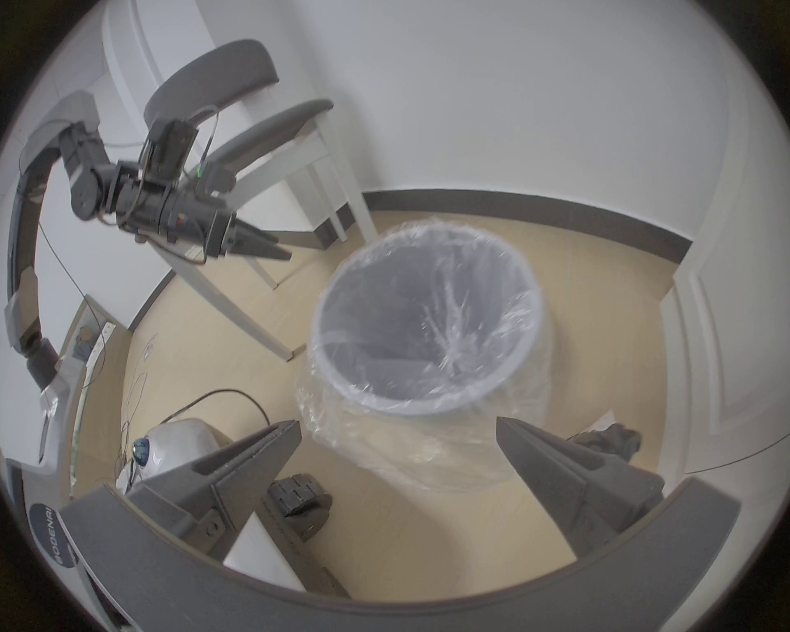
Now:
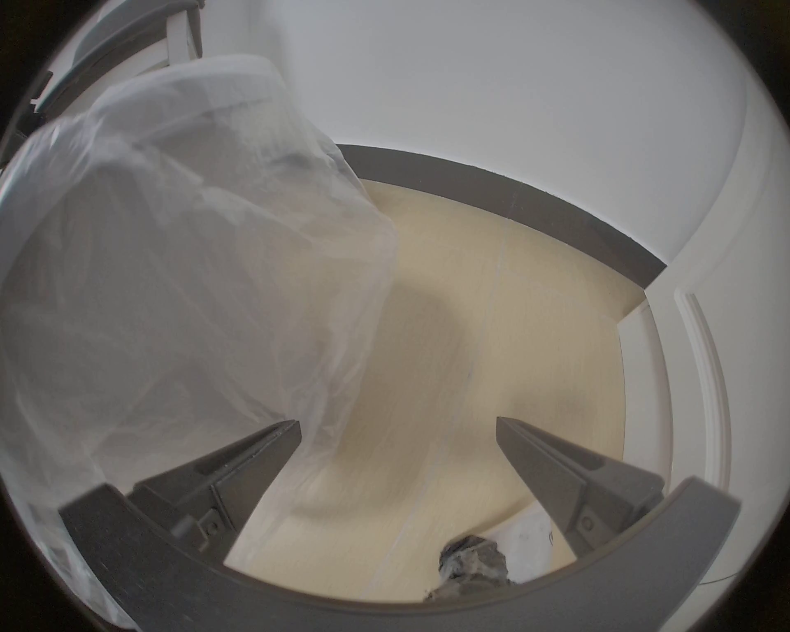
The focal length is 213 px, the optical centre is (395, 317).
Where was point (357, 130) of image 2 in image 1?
[441, 176]
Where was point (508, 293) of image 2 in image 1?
[577, 291]
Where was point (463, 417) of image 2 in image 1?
[559, 369]
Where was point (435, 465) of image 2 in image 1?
[547, 396]
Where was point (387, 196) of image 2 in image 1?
[475, 227]
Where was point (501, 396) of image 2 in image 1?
[579, 356]
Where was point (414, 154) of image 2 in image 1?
[490, 191]
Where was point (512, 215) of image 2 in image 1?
[571, 227]
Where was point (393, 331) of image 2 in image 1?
hidden
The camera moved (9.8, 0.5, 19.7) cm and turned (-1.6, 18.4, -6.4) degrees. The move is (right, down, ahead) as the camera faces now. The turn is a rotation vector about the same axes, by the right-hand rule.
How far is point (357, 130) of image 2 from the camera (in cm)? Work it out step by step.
Match in image 1: (441, 176)
Lens distortion: too large to triangulate
Depth by eye ~ 43.1 cm
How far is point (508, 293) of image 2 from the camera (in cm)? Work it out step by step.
Match in image 1: (577, 291)
Lens distortion: too large to triangulate
Depth by eye ~ 31.0 cm
